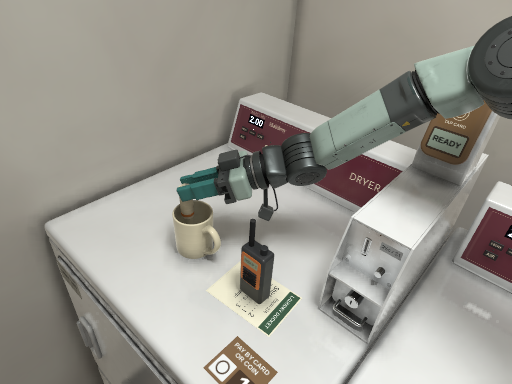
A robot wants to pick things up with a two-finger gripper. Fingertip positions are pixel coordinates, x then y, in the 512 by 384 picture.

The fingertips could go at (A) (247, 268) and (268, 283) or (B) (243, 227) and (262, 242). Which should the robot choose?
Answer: B

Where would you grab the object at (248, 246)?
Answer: [[243, 228], [279, 248]]

